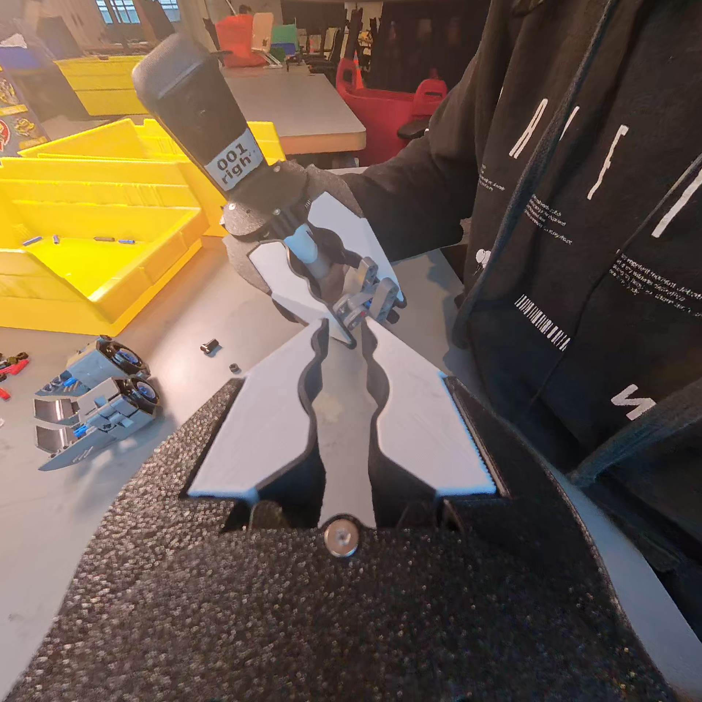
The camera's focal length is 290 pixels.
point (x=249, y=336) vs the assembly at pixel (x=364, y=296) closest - The assembly at pixel (x=364, y=296)
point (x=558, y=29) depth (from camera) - 18.6 cm
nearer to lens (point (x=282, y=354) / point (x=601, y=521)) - Point (x=282, y=354)
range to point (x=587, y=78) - 16.0 cm
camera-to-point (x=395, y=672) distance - 3.8 cm
